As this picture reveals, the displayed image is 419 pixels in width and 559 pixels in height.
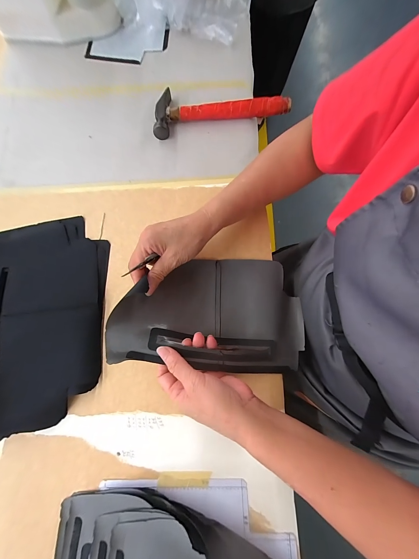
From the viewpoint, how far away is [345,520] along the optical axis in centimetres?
20.9

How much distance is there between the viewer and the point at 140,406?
13.03 inches

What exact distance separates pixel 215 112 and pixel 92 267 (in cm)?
34.8

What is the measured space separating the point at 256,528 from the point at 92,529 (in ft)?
0.669

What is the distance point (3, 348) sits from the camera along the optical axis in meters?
0.321

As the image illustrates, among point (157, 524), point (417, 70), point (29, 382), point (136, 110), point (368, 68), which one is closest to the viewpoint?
point (417, 70)

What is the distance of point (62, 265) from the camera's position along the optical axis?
37.6cm

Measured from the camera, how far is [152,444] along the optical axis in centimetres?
31.7

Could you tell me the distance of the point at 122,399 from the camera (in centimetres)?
33.5

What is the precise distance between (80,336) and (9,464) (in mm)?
190

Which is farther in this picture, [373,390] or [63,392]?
[63,392]

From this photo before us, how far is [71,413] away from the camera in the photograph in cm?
33.3

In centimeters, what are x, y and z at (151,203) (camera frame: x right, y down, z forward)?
(-10.0, -13.1, 40.7)

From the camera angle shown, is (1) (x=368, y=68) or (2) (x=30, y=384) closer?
(1) (x=368, y=68)

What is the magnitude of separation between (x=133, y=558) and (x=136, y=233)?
42.6cm

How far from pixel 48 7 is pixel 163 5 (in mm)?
220

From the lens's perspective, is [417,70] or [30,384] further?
[30,384]

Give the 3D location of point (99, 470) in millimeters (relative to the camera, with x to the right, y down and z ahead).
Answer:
(-146, 255, 314)

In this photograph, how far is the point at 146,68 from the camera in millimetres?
486

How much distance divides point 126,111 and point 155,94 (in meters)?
0.064

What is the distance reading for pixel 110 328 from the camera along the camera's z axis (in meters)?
0.289

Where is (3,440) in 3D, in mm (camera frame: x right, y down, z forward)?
(-288, 224, 328)

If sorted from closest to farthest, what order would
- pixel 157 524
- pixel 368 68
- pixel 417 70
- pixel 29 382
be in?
pixel 417 70 < pixel 368 68 < pixel 157 524 < pixel 29 382
